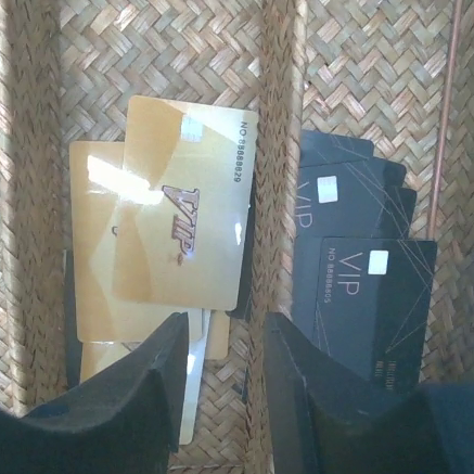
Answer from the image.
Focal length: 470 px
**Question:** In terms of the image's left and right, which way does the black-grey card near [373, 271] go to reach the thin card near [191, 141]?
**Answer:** Left.

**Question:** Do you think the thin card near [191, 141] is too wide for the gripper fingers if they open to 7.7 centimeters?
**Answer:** No.

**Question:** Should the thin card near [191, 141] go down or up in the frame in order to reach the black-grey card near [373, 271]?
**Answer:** Down.

